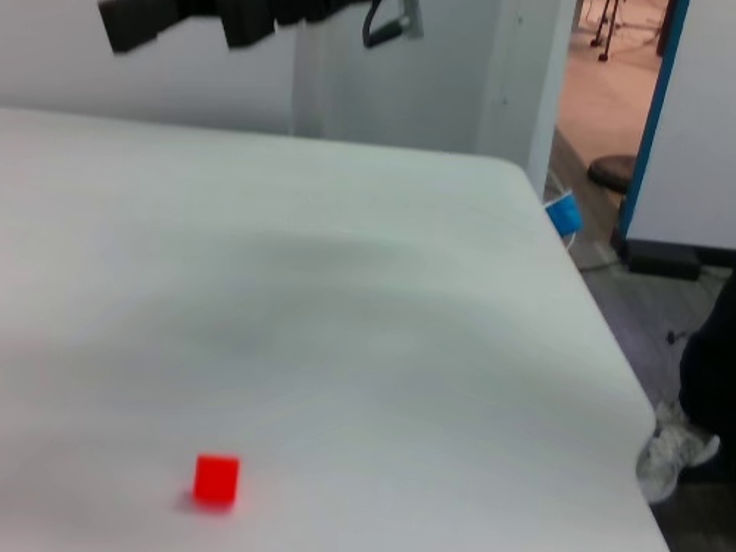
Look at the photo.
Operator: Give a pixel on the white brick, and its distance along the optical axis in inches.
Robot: I don't see a white brick.
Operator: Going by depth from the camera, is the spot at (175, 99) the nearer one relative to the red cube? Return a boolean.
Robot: False
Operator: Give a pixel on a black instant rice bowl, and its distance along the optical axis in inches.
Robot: There isn't a black instant rice bowl in this view.
